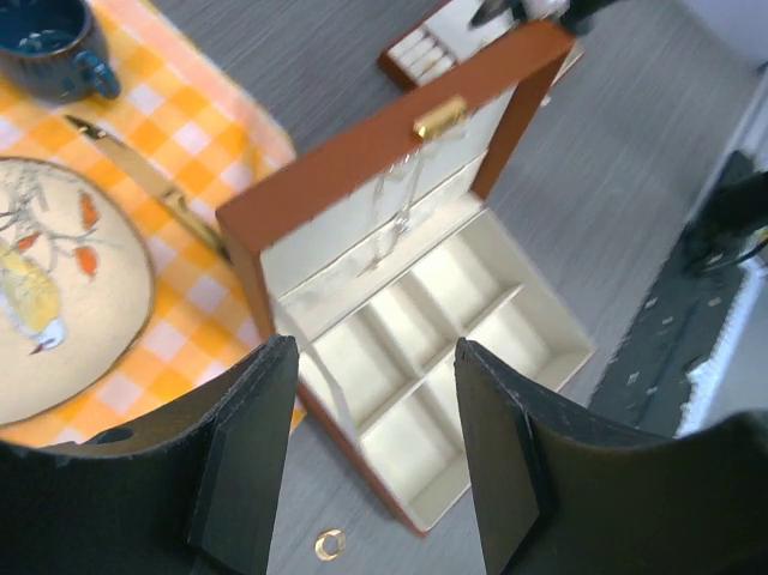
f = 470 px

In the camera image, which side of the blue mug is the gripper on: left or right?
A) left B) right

B)

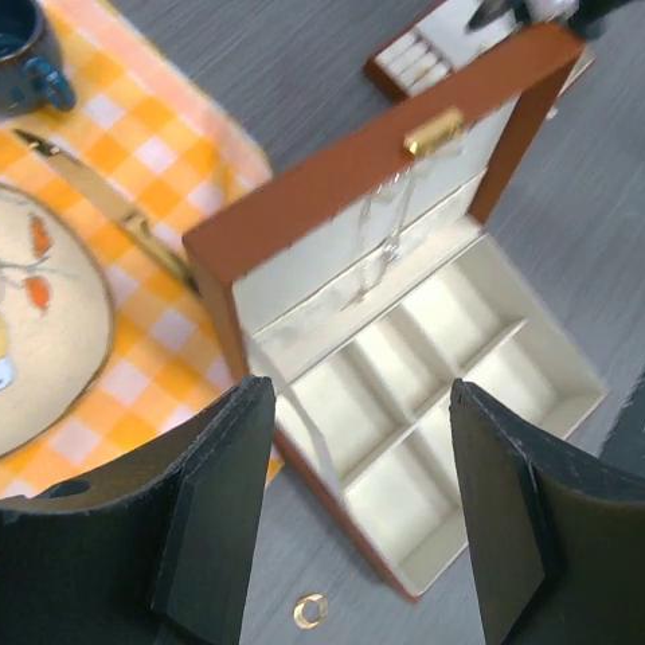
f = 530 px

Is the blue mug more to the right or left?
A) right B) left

B)

